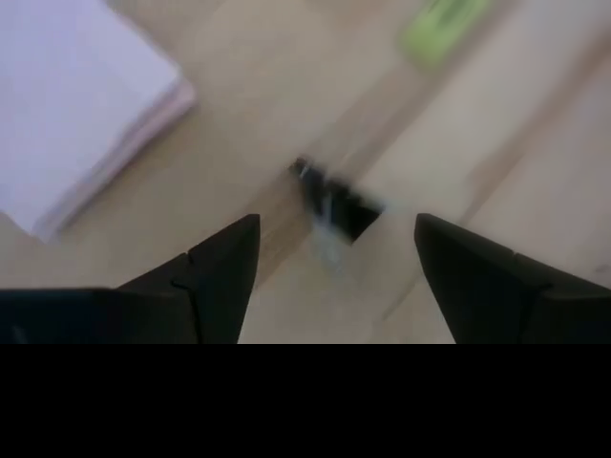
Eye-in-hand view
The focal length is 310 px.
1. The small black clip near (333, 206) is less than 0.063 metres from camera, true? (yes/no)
No.
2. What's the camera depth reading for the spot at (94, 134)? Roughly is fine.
0.11 metres.
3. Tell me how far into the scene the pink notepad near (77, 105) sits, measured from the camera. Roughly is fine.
0.11 metres.
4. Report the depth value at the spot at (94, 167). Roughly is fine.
0.11 metres.
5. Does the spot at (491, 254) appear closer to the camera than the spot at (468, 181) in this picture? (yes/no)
Yes.
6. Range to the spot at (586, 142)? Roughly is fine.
0.14 metres.
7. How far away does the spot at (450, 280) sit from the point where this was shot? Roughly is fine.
0.08 metres.
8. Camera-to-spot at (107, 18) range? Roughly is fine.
0.11 metres.
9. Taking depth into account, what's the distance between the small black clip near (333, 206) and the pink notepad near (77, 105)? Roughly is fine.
0.10 metres.
